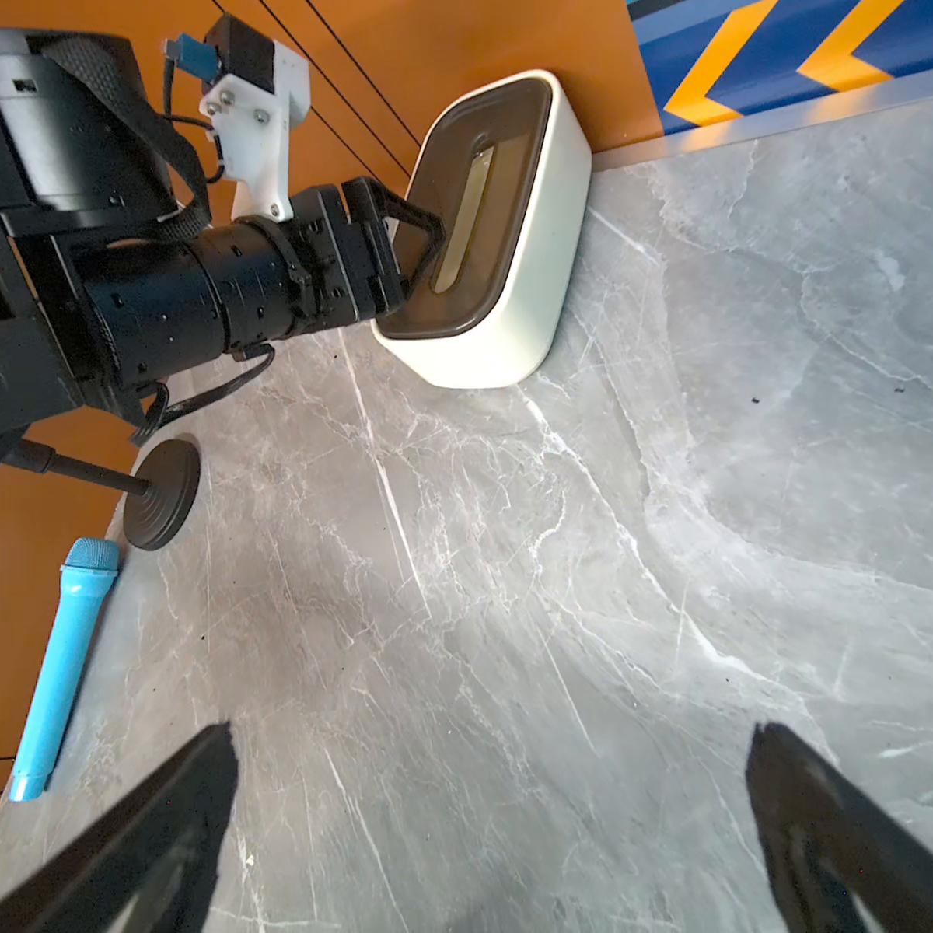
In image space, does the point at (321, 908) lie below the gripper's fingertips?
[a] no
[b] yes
[b] yes
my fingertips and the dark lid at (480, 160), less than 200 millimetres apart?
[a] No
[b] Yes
[a] No
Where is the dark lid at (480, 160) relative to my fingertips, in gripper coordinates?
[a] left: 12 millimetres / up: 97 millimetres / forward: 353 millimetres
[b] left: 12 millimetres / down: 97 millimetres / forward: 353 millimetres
[a] left: 12 millimetres / up: 97 millimetres / forward: 353 millimetres
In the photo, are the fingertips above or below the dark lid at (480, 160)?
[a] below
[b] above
[a] below
